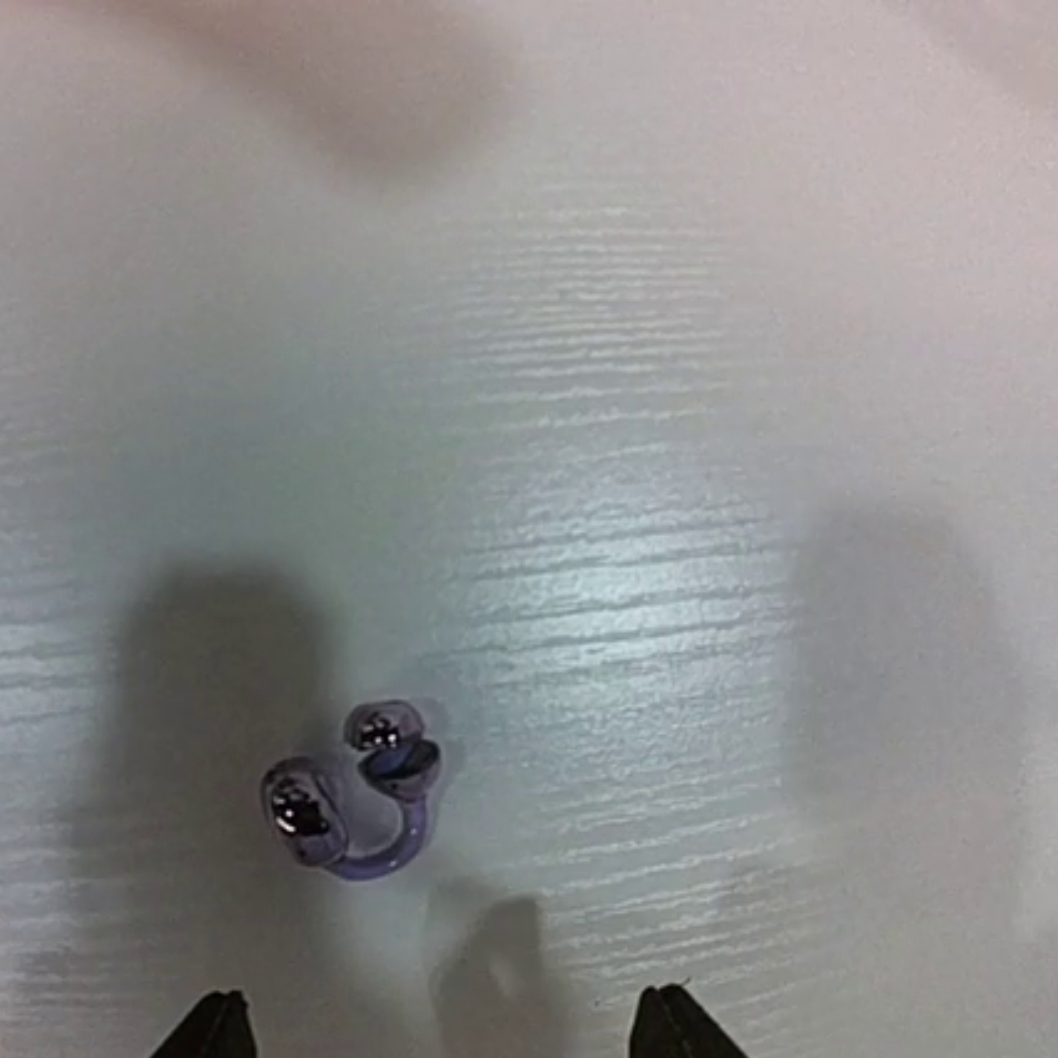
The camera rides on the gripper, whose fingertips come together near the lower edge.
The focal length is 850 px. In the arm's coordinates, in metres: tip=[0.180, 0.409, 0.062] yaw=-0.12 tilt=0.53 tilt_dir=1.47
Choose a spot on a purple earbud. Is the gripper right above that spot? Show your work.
Purple earbud: at (397, 765)
Going straight down, the gripper lands at: (445, 917)
Offset right in the image ≈ -0.008 m
Offset up in the image ≈ 0.029 m
Image right, in the arm's axes = (cos(yaw), sin(yaw)) = (cos(-0.12), sin(-0.12)) = (0.993, -0.120)
Image up, in the arm's axes = (-sin(yaw), cos(yaw)) = (0.120, 0.993)
Move = offset right × image right + offset up × image up = -0.008 × (0.993, -0.120) + 0.029 × (0.120, 0.993) = (-0.004, 0.030) m
Goal = tip + move = (0.180, 0.409) + (-0.004, 0.030) = (0.176, 0.439) m
Distance to move = √((-0.004)² + 0.030²) = 0.030 m
Lined up (within 0.02 m)? 0.030 ≥ 0.02, so no
